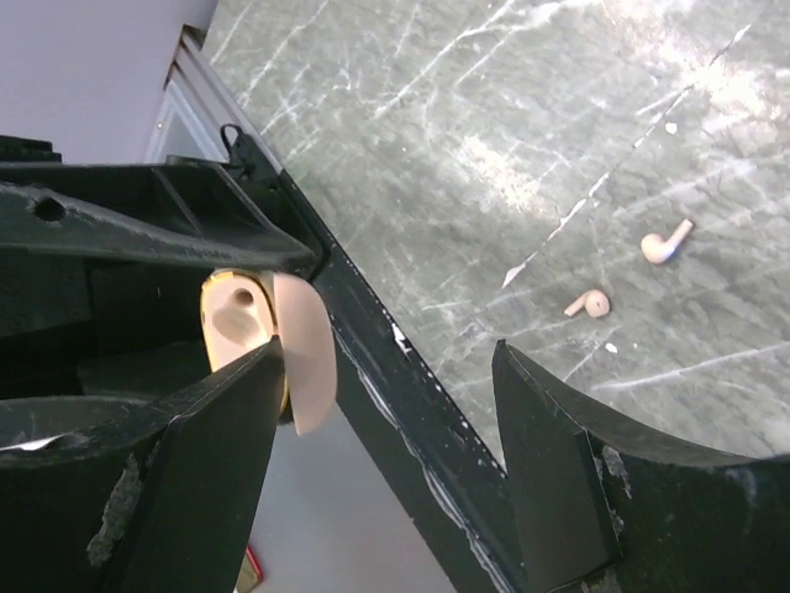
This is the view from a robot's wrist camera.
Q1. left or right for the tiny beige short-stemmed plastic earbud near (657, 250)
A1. Right.

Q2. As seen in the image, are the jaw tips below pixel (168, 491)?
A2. No.

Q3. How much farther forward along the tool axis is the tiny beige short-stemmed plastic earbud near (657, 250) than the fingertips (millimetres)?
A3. 127 millimeters.

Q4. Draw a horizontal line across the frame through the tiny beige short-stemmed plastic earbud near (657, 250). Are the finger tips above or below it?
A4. Below.

